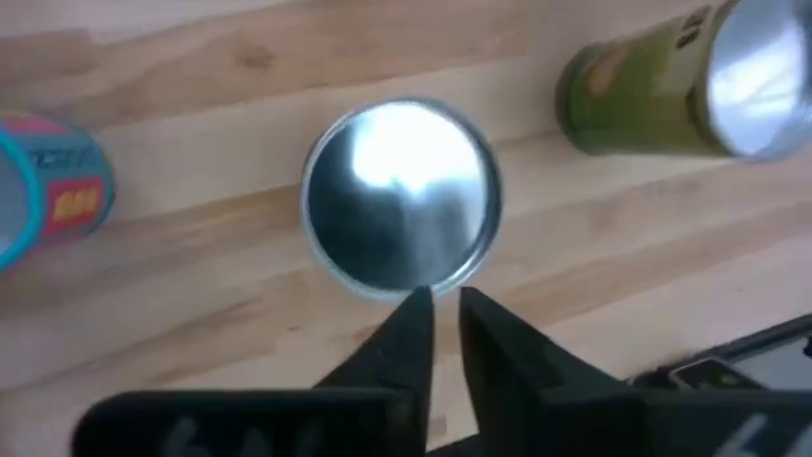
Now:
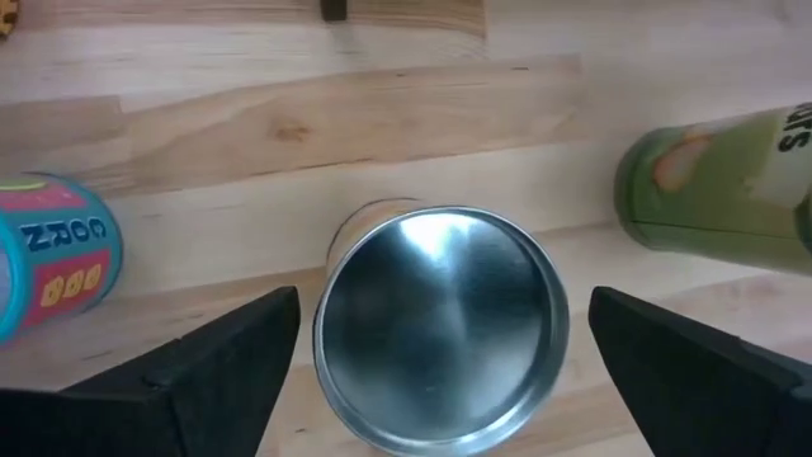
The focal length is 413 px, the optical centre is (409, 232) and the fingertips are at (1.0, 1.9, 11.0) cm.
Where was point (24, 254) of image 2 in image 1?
[35, 170]
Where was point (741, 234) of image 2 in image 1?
[648, 126]
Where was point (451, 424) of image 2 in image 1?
[421, 273]
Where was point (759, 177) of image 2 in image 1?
[662, 73]
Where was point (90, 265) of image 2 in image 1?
[89, 187]
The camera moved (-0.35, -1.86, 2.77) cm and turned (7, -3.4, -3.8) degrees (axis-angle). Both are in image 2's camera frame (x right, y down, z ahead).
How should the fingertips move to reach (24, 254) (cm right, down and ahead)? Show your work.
Same point in image 1: (35, 170)
Lens distortion: small
Without the rotation = (35, 170) rotated by (-7, 3.4, 3.8) degrees = (85, 200)
Shift in x = 85 - 24 = 61 px
Pixels from centre = 85 - 409 = -324 px
Depth = (focal length * move right - pixels from centre * move ahead) / shift = (413 * (-0.35) - (-324) * 2.77) / 61 = (-144.55 - (-897.48)) / 61 = 752.93 / 61 = 12.3 cm
Right of the camera = (x - centre x) * depth / focal length = (24 - 409) * 12.3 / 413 = -11.5 cm
Down from the camera = (y - centre y) * depth / focal length = (254 - 232) * 12.3 / 413 = 0.7 cm
Offset = (right, down, depth) - fingertips = (-11.5, 0.7, 12.3) - (1.0, 1.9, 11.0) = (-12.5, -1.2, 1.3) cm
Is that point where the fingertips would close? no
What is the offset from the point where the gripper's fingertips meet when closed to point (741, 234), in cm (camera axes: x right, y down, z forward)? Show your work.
Same point in image 1: (648, 126)
Lens distortion: small
Without the rotation = (648, 126) rotated by (-7, 3.4, 3.8) degrees = (681, 192)
Shift in x = 681 - 741 = -60 px
Pixels from centre = 681 - 409 = 272 px
Depth = (focal length * move right - pixels from centre * move ahead) / shift = (413 * (-0.35) - 272 * 2.77) / (-60) = (-144.55 - 753.44) / (-60) = -897.99 / (-60) = 15.0 cm
Right of the camera = (x - centre x) * depth / focal length = (741 - 409) * 15.0 / 413 = 12.1 cm
Down from the camera = (y - centre y) * depth / focal length = (234 - 232) * 15.0 / 413 = 0.1 cm
Offset = (right, down, depth) - fingertips = (12.1, 0.1, 15.0) - (1.0, 1.9, 11.0) = (11.1, -1.8, 4.0) cm
Is that point where the fingertips would close? no
